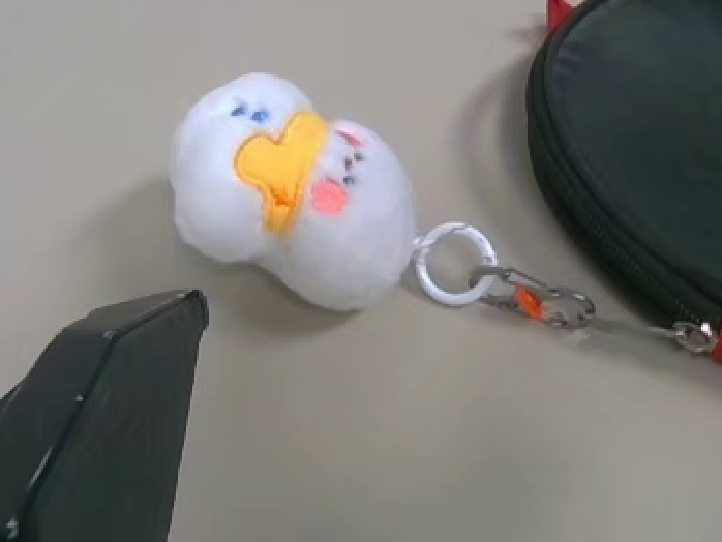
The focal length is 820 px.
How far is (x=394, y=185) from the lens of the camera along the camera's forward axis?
0.631ft

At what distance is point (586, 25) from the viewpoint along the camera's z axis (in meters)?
0.265

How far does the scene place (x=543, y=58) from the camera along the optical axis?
9.89 inches

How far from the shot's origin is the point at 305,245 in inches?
7.29

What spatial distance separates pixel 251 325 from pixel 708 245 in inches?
4.67

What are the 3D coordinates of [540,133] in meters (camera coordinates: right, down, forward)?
(0.052, -0.040, 0.231)

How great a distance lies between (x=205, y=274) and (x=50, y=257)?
1.60 inches

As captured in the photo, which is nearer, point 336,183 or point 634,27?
point 336,183

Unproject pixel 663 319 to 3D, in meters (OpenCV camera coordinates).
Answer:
(0.076, 0.012, 0.202)

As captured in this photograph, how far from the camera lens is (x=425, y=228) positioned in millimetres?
223

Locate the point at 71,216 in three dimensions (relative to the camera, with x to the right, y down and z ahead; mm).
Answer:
(-78, -15, 224)

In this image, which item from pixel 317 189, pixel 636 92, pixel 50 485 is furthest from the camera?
pixel 636 92

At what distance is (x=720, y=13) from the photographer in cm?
27.7

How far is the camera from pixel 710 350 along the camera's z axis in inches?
7.61

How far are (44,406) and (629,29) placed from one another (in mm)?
246

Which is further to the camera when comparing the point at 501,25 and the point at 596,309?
the point at 501,25

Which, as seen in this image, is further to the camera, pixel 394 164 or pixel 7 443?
pixel 394 164

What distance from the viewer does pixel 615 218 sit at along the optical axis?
20.9cm

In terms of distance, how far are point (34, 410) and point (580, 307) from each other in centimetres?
15.6

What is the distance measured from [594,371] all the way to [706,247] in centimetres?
4.7

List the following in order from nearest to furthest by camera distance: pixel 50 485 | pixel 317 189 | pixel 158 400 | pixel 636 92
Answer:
1. pixel 50 485
2. pixel 158 400
3. pixel 317 189
4. pixel 636 92

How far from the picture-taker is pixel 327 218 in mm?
184
